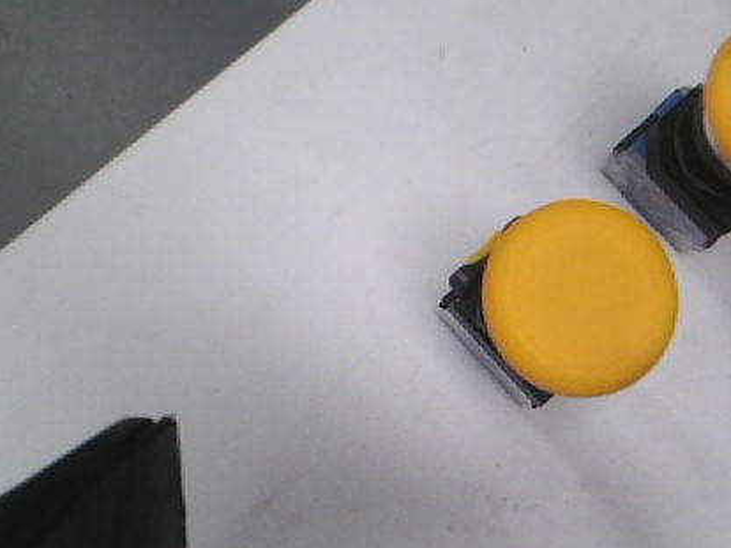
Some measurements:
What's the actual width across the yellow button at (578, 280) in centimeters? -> roughly 3.8cm
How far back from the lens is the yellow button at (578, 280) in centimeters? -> It's roughly 16.5cm from the lens.
